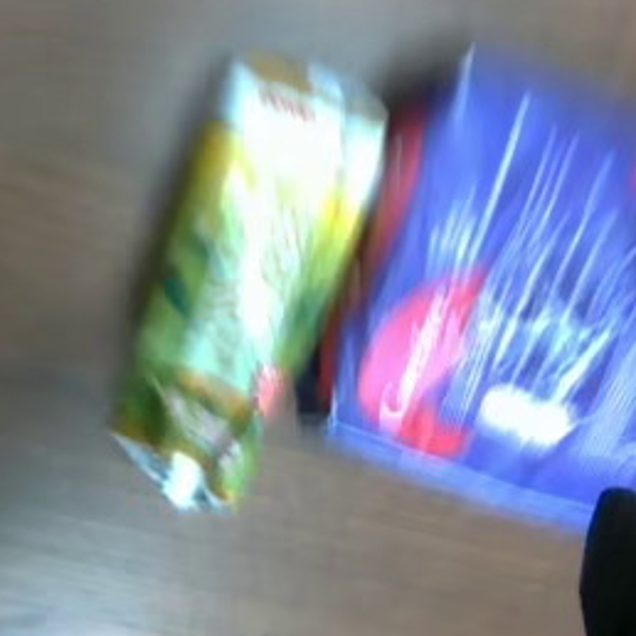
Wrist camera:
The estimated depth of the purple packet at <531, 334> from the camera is 23.3 cm.
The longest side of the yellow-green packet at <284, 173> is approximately 14.6 cm.
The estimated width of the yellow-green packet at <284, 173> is 5.4 cm.
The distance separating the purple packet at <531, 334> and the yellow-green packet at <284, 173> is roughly 8.6 cm.
